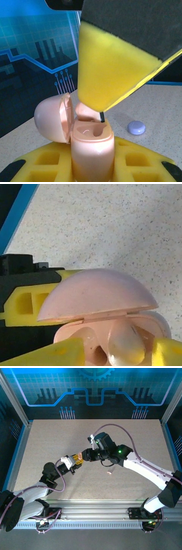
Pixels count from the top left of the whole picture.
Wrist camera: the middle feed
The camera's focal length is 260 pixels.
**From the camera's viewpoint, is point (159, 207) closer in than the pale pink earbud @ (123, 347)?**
No.

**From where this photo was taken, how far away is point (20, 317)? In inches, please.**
5.2

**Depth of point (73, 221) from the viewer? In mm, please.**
481

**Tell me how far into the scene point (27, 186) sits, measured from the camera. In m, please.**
0.623

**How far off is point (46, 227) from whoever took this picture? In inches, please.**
20.8

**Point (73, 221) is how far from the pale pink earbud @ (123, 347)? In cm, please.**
40.7

